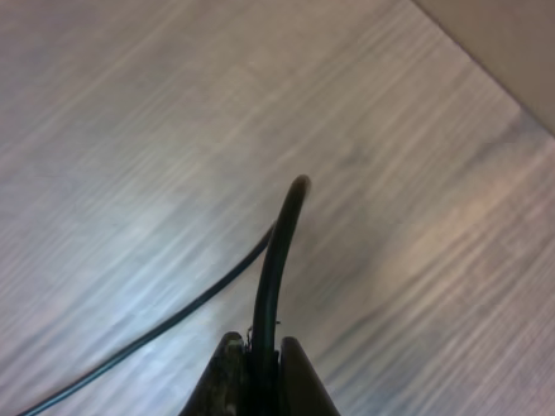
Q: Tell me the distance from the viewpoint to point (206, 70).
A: The range from the camera to point (206, 70) is 0.270 m.
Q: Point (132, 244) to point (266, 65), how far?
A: The distance of point (132, 244) from point (266, 65) is about 0.146 m.
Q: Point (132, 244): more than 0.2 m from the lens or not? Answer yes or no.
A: Yes
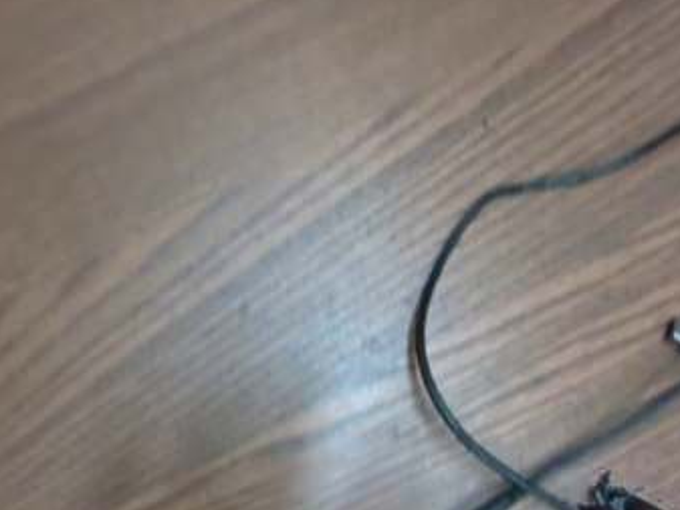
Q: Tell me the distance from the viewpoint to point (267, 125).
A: The range from the camera to point (267, 125) is 0.352 m.
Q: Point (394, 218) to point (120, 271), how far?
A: The distance of point (394, 218) from point (120, 271) is about 0.143 m.
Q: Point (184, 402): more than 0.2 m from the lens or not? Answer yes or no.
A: Yes
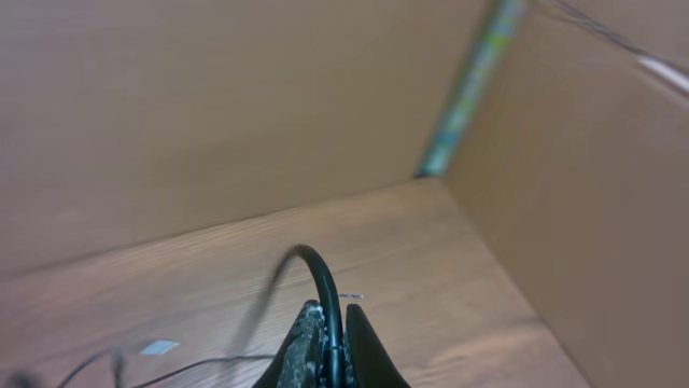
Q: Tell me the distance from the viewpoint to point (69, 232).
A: The range from the camera to point (69, 232) is 0.579 m.
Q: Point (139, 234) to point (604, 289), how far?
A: The distance of point (139, 234) from point (604, 289) is about 0.787 m.
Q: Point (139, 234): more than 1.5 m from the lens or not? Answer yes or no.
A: No
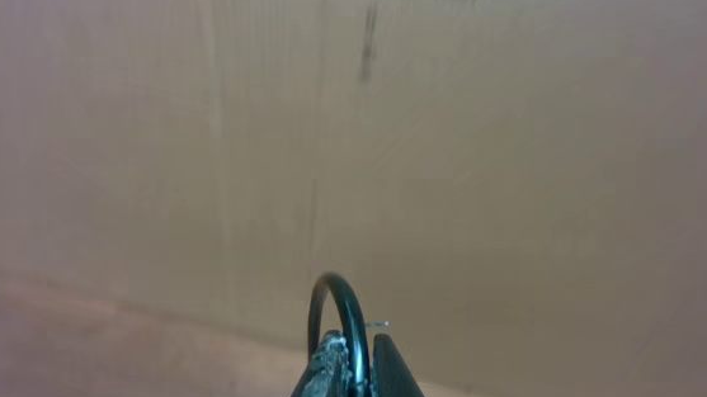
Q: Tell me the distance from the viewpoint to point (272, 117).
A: The range from the camera to point (272, 117) is 0.521 m.
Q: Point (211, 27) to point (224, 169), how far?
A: The distance of point (211, 27) from point (224, 169) is about 0.187 m.
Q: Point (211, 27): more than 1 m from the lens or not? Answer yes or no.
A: No
